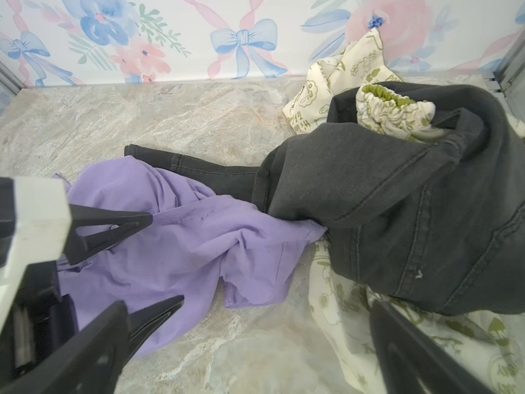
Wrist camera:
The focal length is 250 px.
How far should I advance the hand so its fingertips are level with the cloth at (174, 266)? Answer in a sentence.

Looking down the gripper's axis, the fingertips are behind the cloth at (174, 266) by 6.4 in.

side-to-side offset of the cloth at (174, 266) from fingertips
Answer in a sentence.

I need to move sideways to line up with the cloth at (174, 266), and the move is 3.6 in to the left.

